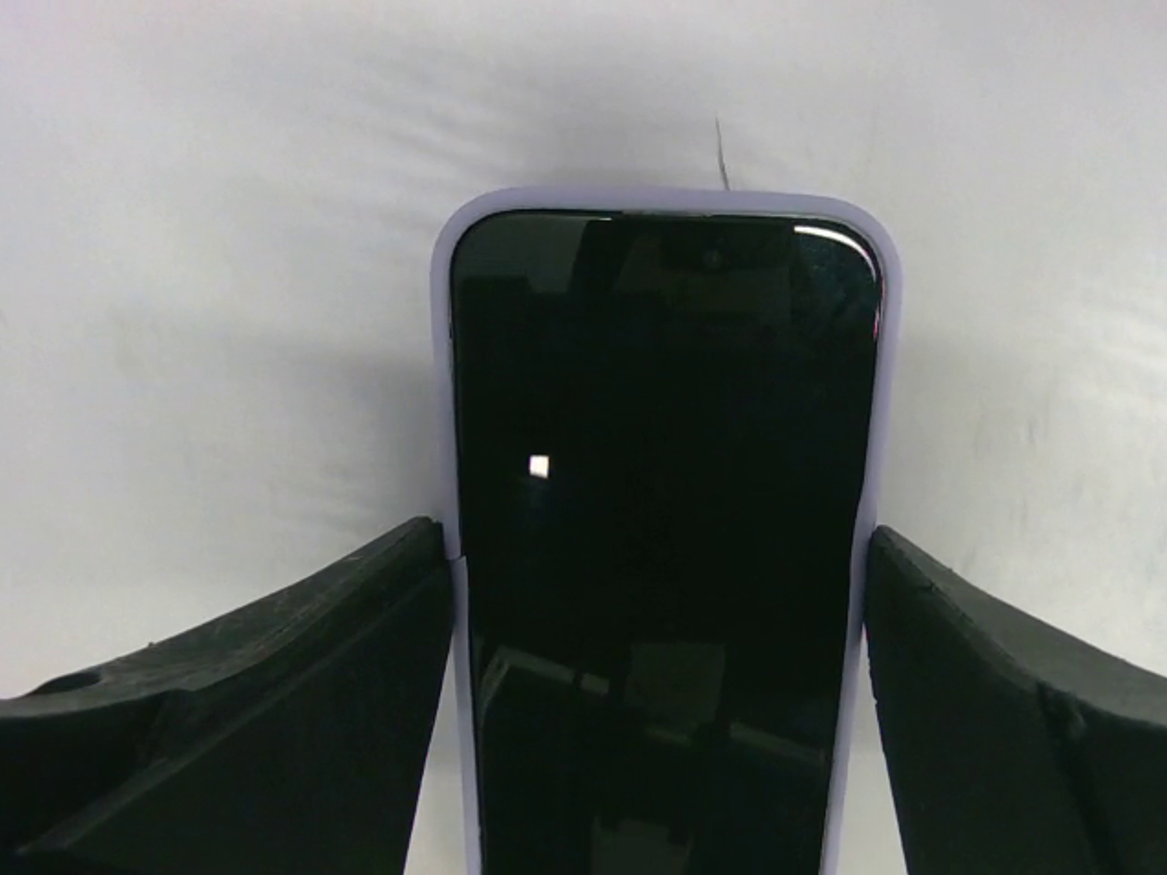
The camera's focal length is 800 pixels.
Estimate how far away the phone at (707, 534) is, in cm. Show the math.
Physical size ≈ 7.2 cm
Edge pixels: (446, 534), (868, 534)
Size in the image = 868 − 446 = 422 px
Depth = focal length × physical size ÷ size in the image = 800 × 7.2 ÷ 422 = 13.6 cm
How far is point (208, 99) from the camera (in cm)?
12.8
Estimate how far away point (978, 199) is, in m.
0.144
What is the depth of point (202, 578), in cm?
15.2
